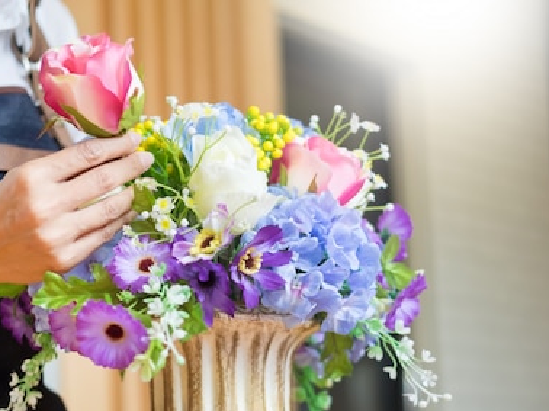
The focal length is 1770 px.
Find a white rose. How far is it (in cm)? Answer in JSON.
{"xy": [228, 179], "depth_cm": 143.5}
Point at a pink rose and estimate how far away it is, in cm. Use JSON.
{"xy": [93, 84], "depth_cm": 146.2}
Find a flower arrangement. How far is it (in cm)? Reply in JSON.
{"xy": [224, 244], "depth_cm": 143.7}
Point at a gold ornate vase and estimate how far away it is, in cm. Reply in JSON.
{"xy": [225, 410], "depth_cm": 148.9}
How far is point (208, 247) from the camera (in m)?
1.43
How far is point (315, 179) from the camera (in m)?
1.51
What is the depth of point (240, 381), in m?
1.50
